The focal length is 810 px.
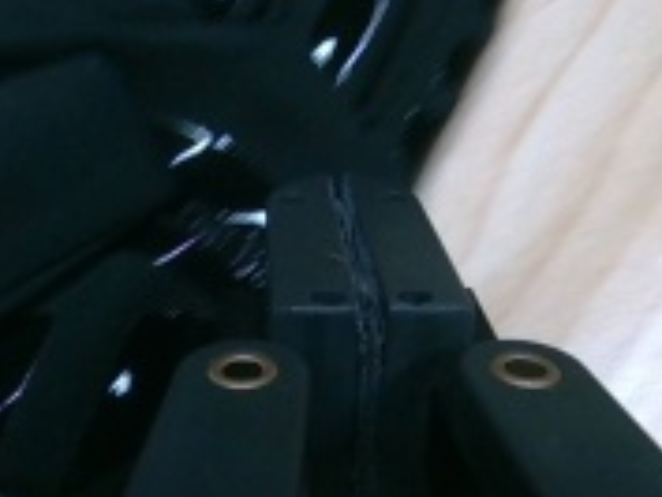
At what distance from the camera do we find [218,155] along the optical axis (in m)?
0.14

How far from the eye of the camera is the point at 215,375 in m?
0.08

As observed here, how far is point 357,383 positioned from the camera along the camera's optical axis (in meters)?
0.09

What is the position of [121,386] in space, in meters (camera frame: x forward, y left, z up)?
(0.115, 0.030, -0.020)

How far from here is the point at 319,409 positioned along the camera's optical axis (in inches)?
3.37

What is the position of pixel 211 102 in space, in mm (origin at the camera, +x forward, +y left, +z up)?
(142, 21, 26)

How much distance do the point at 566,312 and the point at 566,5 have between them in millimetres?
66

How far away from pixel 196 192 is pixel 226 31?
31mm

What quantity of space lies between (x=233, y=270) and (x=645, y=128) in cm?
8.8

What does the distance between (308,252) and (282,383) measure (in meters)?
0.02

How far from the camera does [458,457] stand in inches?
3.09

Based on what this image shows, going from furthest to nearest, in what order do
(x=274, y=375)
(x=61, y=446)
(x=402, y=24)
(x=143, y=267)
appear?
(x=402, y=24)
(x=143, y=267)
(x=61, y=446)
(x=274, y=375)

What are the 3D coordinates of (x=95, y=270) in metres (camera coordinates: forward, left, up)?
(0.129, 0.038, -0.004)

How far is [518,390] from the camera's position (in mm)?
75

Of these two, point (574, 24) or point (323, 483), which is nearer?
point (323, 483)

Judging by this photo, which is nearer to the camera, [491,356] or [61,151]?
[491,356]

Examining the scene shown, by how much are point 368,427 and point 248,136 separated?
70 mm

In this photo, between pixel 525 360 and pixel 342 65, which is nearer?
pixel 525 360

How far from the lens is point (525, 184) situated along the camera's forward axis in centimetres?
15.7

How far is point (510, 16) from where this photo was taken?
17.0 centimetres

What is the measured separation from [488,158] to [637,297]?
37mm

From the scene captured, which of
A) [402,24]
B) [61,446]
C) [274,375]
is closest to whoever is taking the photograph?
[274,375]

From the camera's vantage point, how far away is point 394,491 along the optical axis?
0.09 m
